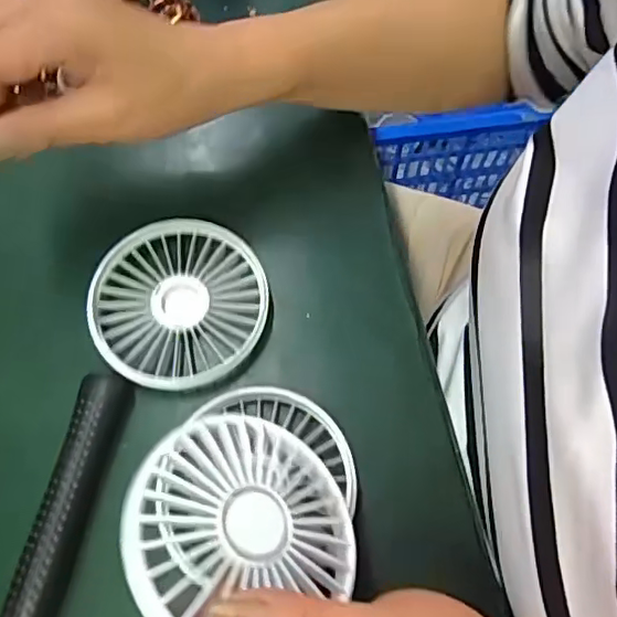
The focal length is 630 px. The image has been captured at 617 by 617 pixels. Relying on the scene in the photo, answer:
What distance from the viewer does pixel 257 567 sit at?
22.6 centimetres

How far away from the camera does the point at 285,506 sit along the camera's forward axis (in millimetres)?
245

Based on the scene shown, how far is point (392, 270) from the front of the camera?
34.5cm

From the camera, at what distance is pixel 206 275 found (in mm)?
332

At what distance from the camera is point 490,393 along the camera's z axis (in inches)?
10.22

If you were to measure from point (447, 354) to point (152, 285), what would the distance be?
0.168m

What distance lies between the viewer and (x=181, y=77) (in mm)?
273

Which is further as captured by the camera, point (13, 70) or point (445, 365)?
point (445, 365)

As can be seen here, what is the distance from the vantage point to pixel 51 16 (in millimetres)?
242

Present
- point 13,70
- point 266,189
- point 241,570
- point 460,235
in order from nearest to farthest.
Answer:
point 241,570 < point 13,70 < point 266,189 < point 460,235

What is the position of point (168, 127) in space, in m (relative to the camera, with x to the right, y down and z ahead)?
(-0.064, -0.083, 0.281)

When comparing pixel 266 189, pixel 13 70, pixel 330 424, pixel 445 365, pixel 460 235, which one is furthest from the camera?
pixel 460 235

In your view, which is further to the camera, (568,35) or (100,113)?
(568,35)

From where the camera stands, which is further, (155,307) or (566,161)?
(155,307)

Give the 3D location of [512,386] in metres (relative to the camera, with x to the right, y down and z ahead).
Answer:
(0.081, 0.030, 0.250)

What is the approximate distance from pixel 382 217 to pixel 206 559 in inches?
8.29

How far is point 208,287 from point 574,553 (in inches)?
8.07

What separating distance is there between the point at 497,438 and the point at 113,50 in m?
0.224

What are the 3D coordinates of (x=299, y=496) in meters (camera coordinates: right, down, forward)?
(-0.003, 0.072, 0.252)

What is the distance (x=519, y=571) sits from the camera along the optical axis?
0.243m

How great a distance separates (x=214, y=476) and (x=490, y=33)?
0.873 ft

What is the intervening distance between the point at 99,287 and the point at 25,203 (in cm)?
10.8

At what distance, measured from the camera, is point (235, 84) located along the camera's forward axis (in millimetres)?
286
